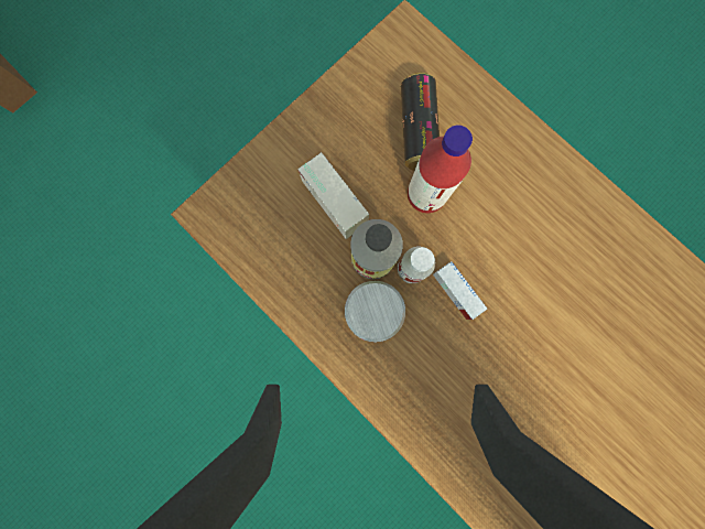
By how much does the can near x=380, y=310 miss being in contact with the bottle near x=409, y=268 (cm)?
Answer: 2.1 cm
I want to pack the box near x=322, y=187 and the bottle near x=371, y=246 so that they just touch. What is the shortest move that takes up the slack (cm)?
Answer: 1.4 cm
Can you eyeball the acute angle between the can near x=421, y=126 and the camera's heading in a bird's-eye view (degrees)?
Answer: 1 deg
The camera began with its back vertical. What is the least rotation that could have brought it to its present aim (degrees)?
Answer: 82 deg
